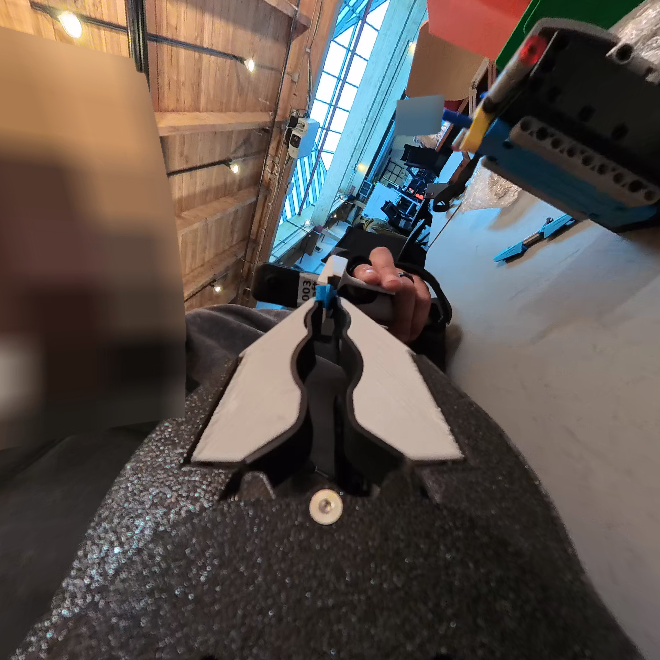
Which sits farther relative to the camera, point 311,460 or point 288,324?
point 311,460

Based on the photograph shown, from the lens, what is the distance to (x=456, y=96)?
1.004 metres

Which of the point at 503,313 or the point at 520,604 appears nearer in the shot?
the point at 520,604

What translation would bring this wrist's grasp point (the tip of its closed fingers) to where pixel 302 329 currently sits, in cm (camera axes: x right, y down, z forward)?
(-1.0, 1.5, -4.4)

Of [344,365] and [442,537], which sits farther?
[344,365]

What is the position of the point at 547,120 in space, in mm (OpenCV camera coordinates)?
(96, -93, 122)

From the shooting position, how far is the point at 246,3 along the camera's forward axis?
3.125 metres

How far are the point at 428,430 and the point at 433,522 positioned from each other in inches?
0.92

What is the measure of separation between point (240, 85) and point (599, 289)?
16.254ft

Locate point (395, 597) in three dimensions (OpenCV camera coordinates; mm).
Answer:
(10, 40, 41)

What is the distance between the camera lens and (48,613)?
170 mm

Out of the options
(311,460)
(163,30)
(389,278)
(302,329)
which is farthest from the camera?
(163,30)

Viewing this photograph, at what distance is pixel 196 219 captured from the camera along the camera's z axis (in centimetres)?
392.9

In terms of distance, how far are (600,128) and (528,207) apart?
0.712 ft

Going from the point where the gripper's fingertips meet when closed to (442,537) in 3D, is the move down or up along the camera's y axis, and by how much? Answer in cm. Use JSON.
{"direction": "down", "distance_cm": 5.1}

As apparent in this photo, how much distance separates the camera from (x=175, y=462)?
63 millimetres

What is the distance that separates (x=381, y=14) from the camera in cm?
489.2

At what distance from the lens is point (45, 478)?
0.721 feet

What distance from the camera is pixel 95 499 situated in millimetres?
218

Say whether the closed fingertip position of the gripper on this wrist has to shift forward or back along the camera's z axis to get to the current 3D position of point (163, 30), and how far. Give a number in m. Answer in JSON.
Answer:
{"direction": "forward", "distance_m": 2.399}

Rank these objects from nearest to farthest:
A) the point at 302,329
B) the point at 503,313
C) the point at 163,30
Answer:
the point at 302,329 < the point at 503,313 < the point at 163,30

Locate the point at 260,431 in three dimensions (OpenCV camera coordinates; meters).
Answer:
(-0.017, 0.026, 0.070)

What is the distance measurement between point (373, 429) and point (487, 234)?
1.294 feet

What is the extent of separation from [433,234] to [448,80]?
632 millimetres

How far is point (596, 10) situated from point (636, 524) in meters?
0.456

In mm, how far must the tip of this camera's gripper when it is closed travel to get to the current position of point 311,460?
224

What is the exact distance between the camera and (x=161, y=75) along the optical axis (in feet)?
8.995
